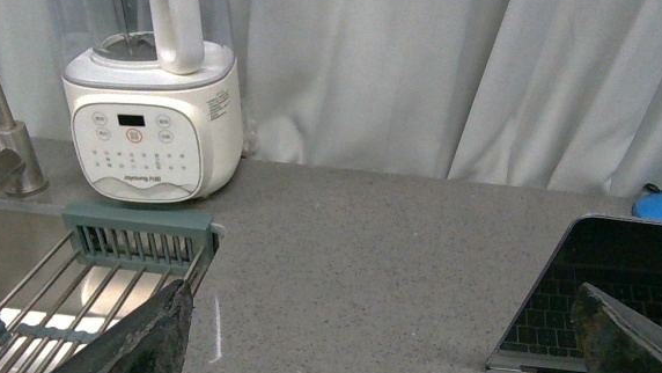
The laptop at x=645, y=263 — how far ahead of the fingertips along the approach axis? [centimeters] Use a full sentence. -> To be level with the laptop at x=645, y=263, the gripper must still advance 16.8 cm.
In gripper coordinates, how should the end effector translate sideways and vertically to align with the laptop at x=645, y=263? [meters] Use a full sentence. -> Aligning the claw with the laptop at x=645, y=263 in the gripper's frame takes 0.197 m right and 0.116 m down.
